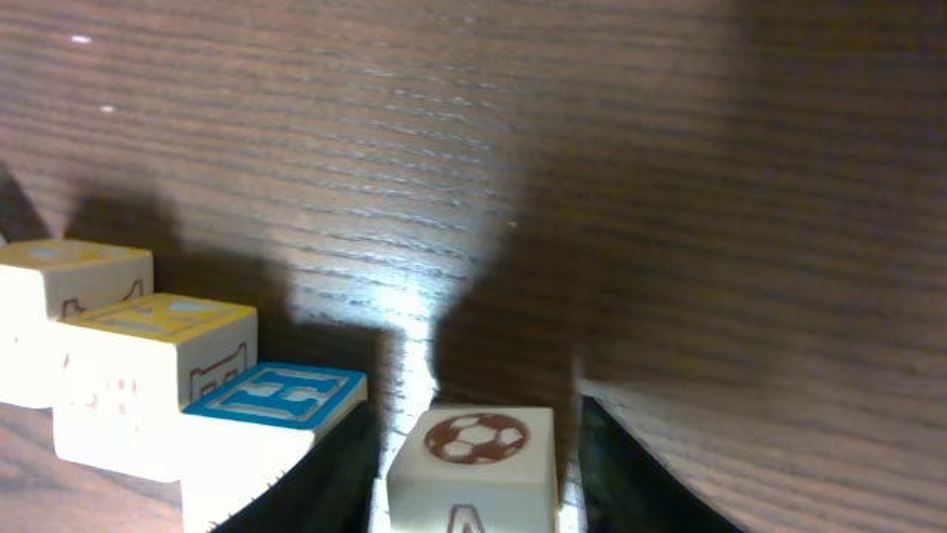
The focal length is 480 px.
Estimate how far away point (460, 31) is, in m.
0.102
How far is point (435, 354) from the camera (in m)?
0.115
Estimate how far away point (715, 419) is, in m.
0.105
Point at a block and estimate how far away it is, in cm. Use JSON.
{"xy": [471, 474], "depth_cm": 7.8}
